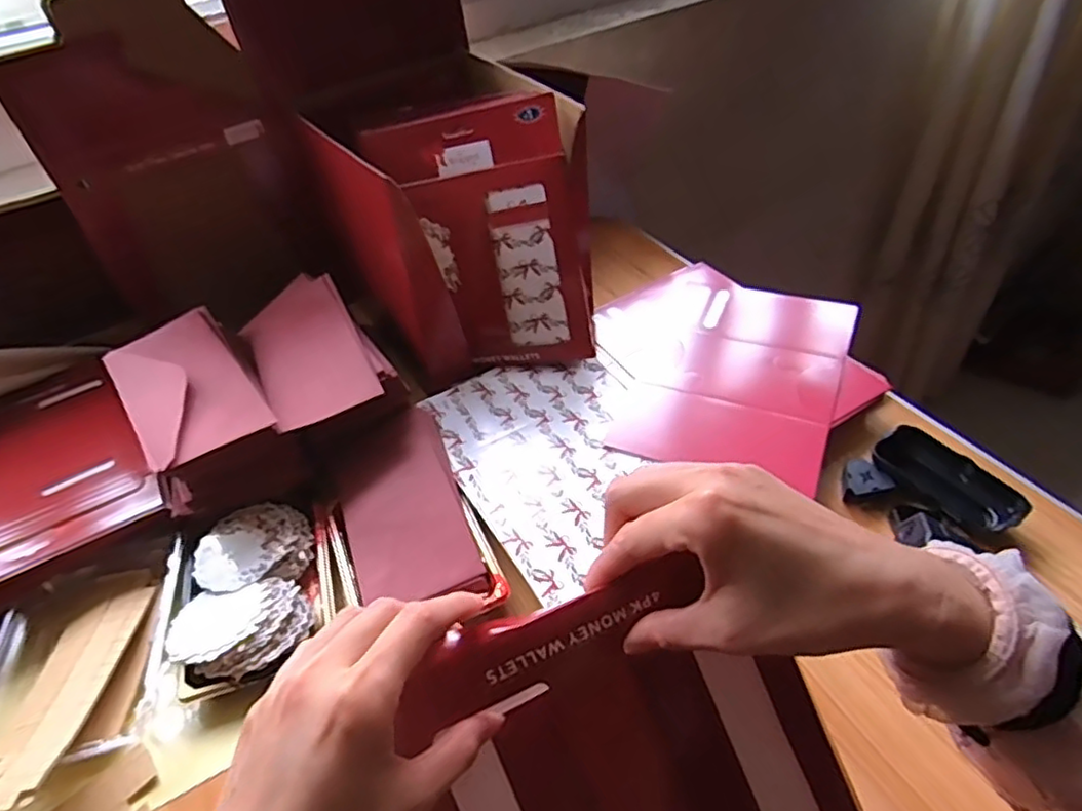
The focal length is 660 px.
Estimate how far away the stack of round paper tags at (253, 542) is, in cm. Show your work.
Edges: (193, 560), (314, 537)
Real span ≈ 10.2 cm
Span in pixels = √((314 − 193)² + (560 − 537)²) = 123 px
Distance from the camera = focal length × real span ÷ span in pixels = 660 × 10.2 ÷ 123 = 54.7 cm
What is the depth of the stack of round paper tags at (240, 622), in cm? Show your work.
Edges: (165, 650), (315, 617)
Real span ≈ 11.4 cm
Span in pixels = √((315 − 165)² + (650 − 617)²) = 154 px
Distance from the camera = focal length × real span ÷ span in pixels = 660 × 11.4 ÷ 154 = 48.9 cm
